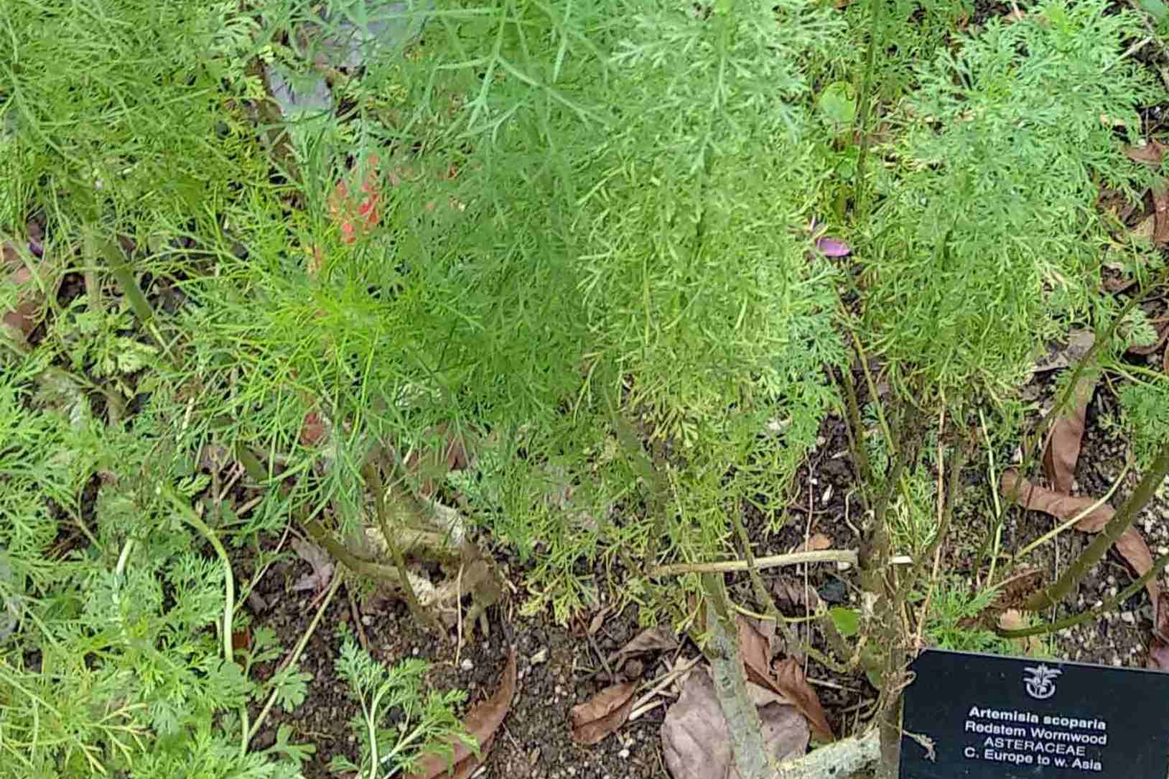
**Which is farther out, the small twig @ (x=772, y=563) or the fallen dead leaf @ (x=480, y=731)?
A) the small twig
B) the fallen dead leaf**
B

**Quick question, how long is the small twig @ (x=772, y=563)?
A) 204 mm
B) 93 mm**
B

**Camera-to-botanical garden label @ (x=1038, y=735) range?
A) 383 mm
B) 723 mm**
B

